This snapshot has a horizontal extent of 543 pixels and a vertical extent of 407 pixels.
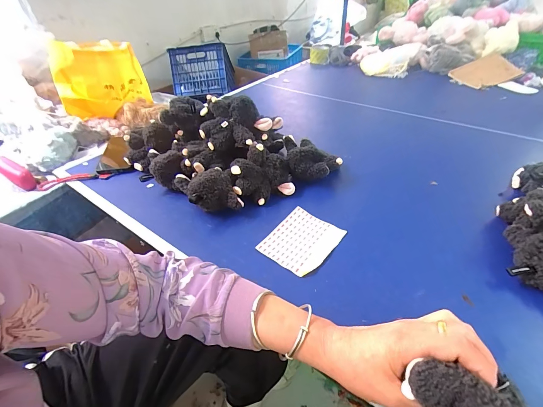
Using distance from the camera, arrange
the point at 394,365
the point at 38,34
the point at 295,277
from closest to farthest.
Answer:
the point at 394,365, the point at 295,277, the point at 38,34

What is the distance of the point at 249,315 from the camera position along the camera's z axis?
303mm

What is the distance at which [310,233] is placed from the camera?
466 mm

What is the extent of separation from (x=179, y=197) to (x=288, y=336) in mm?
371

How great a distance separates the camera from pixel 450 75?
1009 millimetres

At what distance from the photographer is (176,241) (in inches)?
18.42

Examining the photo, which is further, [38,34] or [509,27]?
[509,27]

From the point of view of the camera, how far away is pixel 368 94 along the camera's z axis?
1.004 meters

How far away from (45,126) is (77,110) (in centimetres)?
11.2

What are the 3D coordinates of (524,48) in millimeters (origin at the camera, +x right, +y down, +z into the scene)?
(983, -604, 1064)

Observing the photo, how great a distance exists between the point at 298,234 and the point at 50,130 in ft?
2.167

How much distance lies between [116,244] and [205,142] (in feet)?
0.958

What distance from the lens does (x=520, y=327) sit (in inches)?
13.37

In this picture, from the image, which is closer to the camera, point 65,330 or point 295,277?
point 65,330

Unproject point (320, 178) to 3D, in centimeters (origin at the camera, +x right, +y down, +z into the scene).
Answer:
(10.0, -5.0, 55.5)

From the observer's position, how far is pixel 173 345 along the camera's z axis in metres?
0.412

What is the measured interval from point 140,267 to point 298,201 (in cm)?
30.6

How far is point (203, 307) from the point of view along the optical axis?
1.042 ft

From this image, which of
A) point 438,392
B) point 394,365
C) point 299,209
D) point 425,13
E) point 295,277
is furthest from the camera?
point 425,13

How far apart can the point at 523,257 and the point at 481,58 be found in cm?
103.5

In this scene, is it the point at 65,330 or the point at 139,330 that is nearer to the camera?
the point at 65,330

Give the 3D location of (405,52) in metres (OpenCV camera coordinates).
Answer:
(0.537, -0.606, 1.101)

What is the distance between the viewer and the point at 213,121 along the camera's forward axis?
1.785 ft
